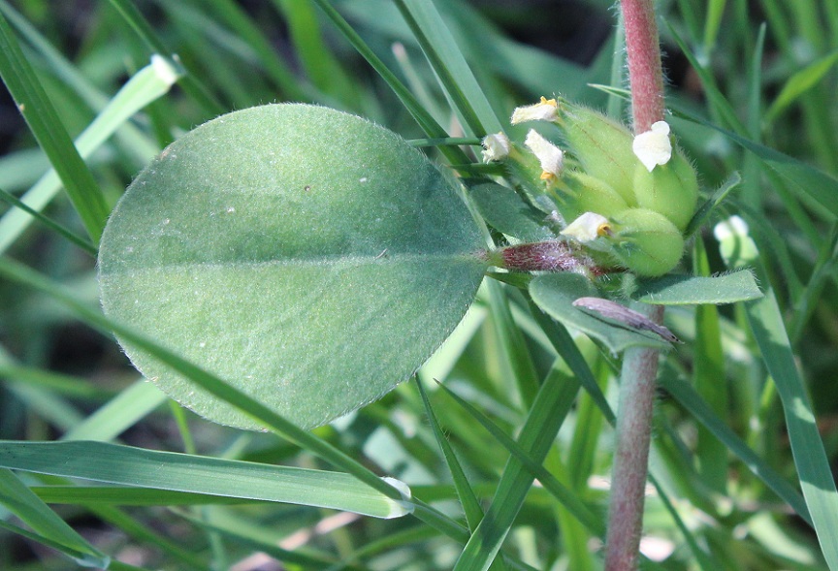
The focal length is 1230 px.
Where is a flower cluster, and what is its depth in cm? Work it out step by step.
Location: (605, 184)
Endpoints: (512, 122), (683, 238)
Size in pixels = √((683 - 512)² + (238 - 122)²) = 207 px
True size ≈ 1.9 cm
Distance = focal length · true size / size in pixels = 1230 · 1.9 / 207 = 11.3 cm
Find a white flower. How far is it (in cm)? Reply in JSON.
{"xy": [588, 227], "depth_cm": 10.9}
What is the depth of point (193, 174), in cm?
11.4
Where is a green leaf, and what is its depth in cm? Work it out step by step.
Location: (289, 262)
Endpoints: (100, 265), (478, 259)
Size in pixels = √((478 - 100)² + (265 - 259)²) = 378 px
True size ≈ 3.5 cm
Distance = focal length · true size / size in pixels = 1230 · 3.5 / 378 = 11.4 cm
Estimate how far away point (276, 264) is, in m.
0.114
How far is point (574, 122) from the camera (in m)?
0.117
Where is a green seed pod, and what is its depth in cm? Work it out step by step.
Location: (600, 147)
Endpoints: (563, 100), (636, 205)
Size in pixels = √((636 - 563)² + (205 - 100)²) = 128 px
True size ≈ 1.2 cm
Distance = focal length · true size / size in pixels = 1230 · 1.2 / 128 = 11.5 cm
